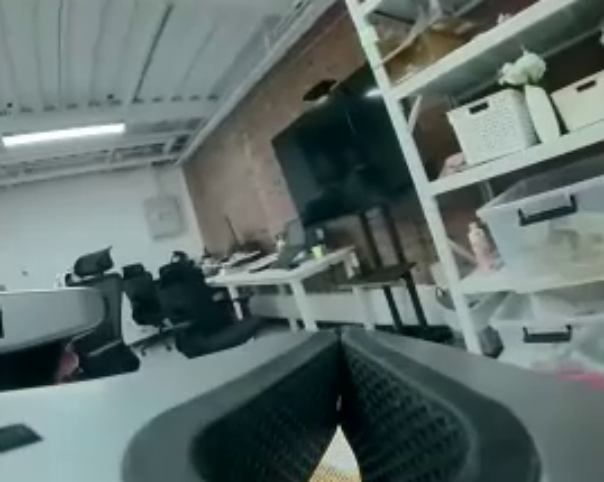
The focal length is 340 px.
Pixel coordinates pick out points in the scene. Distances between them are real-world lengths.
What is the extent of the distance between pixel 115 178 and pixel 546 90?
5.52 metres

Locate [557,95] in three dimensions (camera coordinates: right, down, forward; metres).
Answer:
(0.852, -0.454, 0.875)

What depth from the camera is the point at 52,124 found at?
3.10 m

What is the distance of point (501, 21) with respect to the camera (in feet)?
3.19

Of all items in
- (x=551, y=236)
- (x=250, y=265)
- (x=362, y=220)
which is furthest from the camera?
(x=250, y=265)

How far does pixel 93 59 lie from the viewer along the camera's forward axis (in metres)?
2.54

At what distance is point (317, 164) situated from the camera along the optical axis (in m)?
2.14

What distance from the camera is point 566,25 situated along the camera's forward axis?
35.60 inches

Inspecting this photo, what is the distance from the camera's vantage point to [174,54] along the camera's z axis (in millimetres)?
2900

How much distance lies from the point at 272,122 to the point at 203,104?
145.1cm

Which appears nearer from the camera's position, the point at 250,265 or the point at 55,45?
the point at 55,45

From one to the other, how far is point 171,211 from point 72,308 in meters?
5.53

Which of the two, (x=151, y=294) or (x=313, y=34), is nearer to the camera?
(x=313, y=34)

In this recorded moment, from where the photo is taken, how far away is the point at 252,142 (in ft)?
11.67

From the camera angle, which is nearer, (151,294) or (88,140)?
(88,140)

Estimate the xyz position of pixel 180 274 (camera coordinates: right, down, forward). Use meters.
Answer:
(-1.008, 0.298, 2.849)

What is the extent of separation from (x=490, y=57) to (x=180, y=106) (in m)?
3.75

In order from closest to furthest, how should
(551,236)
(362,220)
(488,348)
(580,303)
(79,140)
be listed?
(551,236) < (580,303) < (488,348) < (362,220) < (79,140)

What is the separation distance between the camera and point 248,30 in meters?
2.86

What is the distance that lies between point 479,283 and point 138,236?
4.96 meters

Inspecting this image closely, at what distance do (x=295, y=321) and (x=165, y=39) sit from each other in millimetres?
3036

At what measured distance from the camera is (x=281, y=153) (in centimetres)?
241.1

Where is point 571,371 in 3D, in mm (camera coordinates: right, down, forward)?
(930, 512, 1003)
